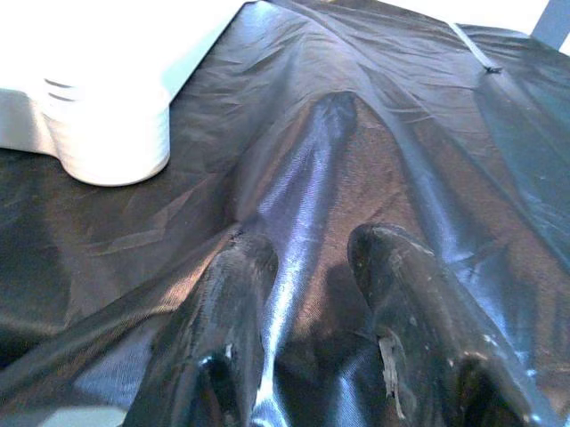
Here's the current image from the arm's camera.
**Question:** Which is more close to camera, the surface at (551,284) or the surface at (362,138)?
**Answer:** surface at (551,284)

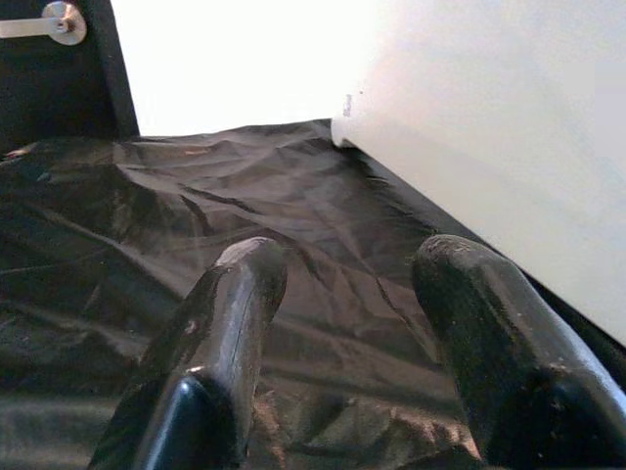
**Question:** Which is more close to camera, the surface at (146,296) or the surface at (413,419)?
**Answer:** surface at (413,419)

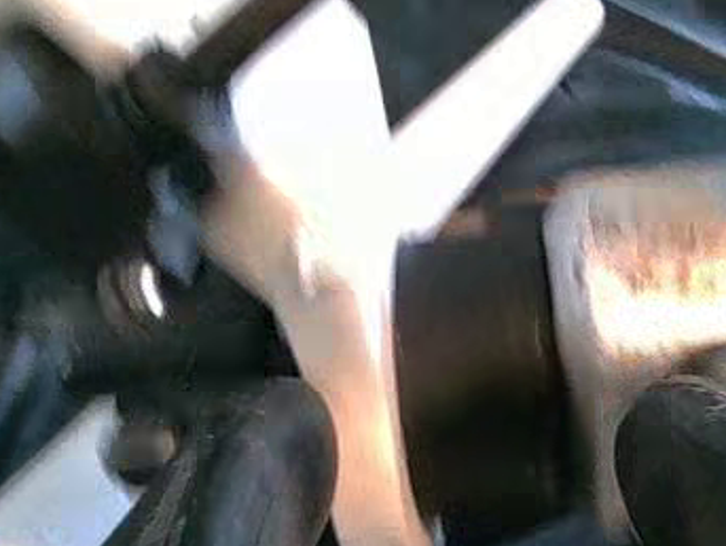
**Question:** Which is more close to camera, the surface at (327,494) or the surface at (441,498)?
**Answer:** surface at (327,494)

